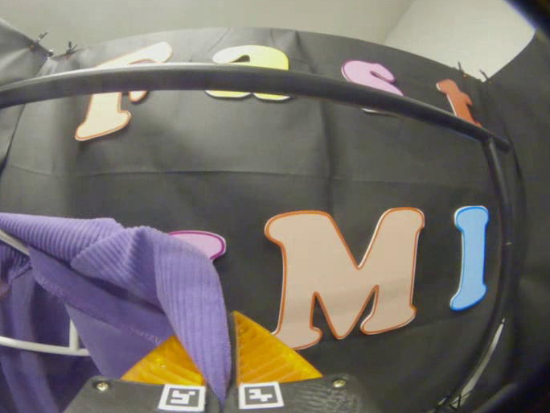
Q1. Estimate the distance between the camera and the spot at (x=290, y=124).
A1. Approx. 53.7 centimeters.

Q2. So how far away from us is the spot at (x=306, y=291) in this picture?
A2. Approx. 43.1 centimeters.

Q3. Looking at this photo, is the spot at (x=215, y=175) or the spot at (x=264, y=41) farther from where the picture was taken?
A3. The spot at (x=264, y=41).

